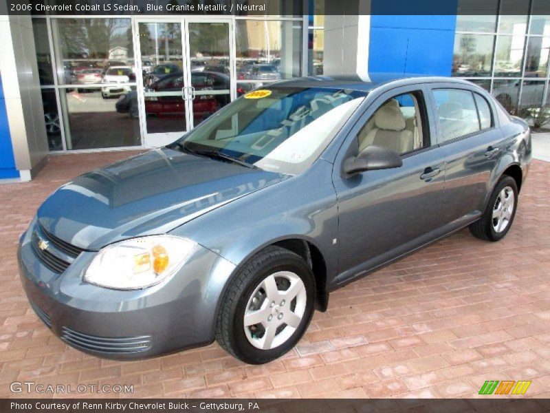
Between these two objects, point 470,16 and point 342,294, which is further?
point 470,16

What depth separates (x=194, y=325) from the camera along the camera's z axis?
2.53 metres

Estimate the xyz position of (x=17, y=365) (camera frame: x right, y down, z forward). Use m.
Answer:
(-1.61, 0.99, 2.96)

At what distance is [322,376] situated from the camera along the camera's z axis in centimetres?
286

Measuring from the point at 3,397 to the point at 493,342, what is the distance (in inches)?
121

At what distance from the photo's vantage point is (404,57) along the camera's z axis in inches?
350

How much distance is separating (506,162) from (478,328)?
193cm

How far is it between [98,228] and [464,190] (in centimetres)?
304

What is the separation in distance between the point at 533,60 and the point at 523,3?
167cm

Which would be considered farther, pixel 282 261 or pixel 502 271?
pixel 502 271

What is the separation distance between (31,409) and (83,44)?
8718 millimetres

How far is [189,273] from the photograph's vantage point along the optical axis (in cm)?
246

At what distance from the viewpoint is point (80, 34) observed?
9.61m

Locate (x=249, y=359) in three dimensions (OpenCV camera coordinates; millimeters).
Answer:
(-149, 910, 2820)

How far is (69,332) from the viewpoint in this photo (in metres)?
2.51

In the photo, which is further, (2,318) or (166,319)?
(2,318)

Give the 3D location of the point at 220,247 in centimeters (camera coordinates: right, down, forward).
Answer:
(-29, 22, 254)

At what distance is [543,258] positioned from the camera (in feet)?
15.1

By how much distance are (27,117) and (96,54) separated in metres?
2.77

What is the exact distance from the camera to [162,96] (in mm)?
10047

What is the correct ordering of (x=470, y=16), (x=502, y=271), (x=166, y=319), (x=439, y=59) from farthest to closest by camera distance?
(x=470, y=16)
(x=439, y=59)
(x=502, y=271)
(x=166, y=319)

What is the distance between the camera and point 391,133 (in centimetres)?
374

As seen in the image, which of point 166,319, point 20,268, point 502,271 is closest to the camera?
point 166,319
